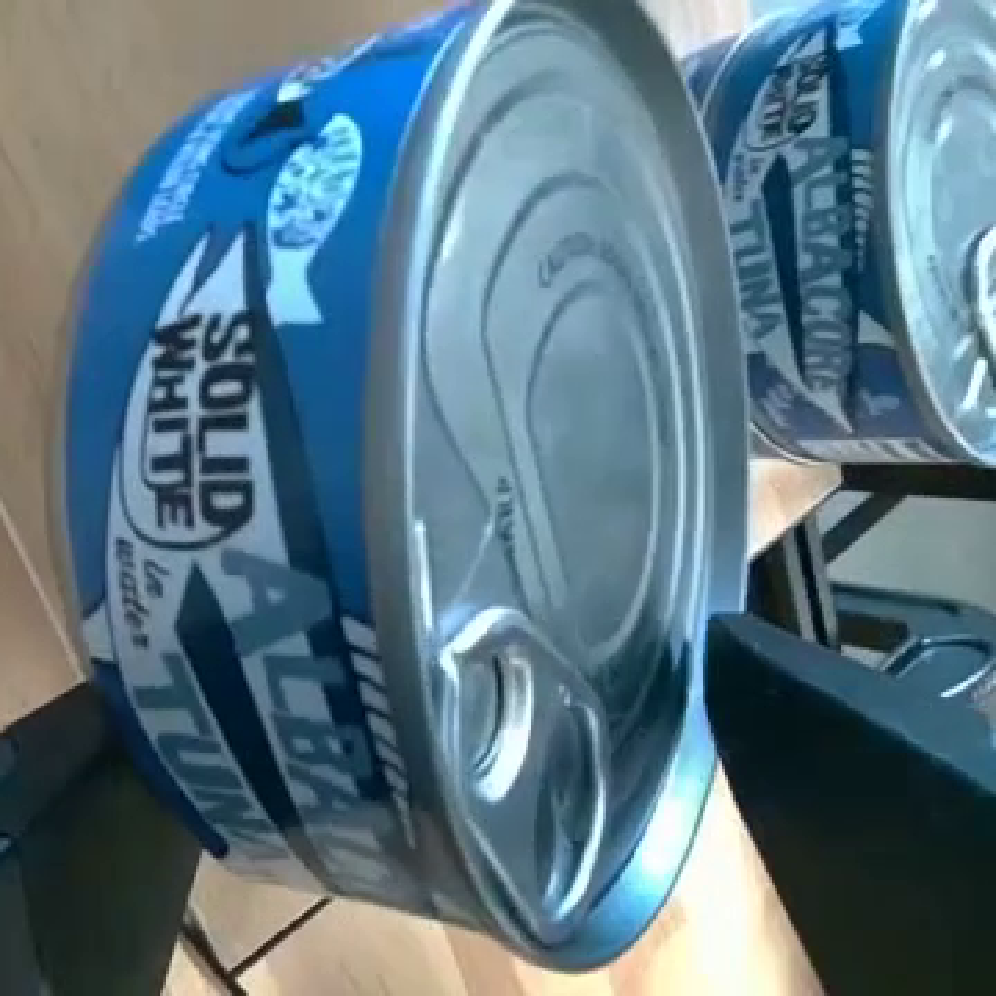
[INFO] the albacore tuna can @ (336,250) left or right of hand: Left.
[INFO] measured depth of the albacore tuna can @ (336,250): 2.5 inches.
